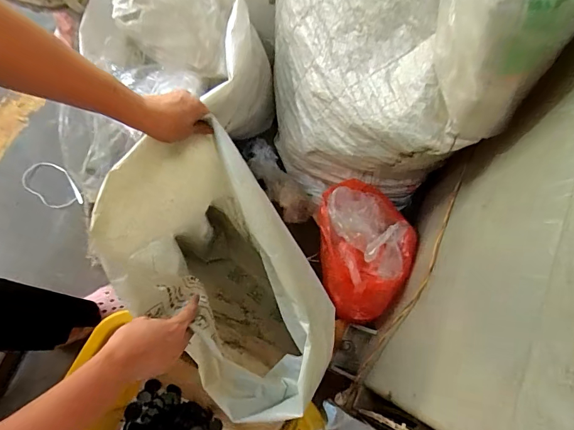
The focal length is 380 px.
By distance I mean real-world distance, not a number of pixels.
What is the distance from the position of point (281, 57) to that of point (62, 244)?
715mm

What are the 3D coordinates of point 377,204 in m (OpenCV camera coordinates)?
(0.200, -0.024, 0.826)

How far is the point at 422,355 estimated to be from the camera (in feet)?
2.242

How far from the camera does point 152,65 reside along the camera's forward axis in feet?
2.433

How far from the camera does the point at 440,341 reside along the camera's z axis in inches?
26.36

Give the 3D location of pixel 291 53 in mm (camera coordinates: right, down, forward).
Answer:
(9, -327, 768)

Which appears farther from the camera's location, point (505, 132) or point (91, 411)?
point (505, 132)

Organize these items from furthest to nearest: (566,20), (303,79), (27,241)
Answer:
(27,241) > (303,79) > (566,20)

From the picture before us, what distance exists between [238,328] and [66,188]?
2.040 ft

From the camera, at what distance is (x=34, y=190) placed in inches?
39.34

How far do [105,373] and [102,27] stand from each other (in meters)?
0.647

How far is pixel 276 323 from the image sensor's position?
858 millimetres

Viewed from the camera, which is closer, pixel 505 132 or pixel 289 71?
pixel 505 132

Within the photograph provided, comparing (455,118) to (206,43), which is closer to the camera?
(455,118)

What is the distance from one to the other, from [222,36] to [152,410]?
0.808 metres

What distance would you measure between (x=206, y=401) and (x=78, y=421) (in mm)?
529

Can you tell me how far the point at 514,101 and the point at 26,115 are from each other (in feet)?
3.830

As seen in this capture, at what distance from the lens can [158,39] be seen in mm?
736

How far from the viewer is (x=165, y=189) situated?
551 mm

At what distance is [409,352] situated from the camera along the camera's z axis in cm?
69.4

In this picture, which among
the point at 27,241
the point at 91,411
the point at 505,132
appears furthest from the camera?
the point at 27,241

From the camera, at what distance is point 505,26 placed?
1.379 feet

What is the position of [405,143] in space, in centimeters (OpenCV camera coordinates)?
(19.9, -11.9, 63.2)
